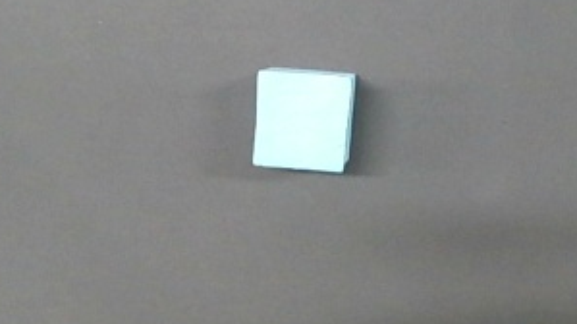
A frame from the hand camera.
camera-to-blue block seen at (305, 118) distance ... 0.460 metres.
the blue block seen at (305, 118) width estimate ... 0.063 metres.
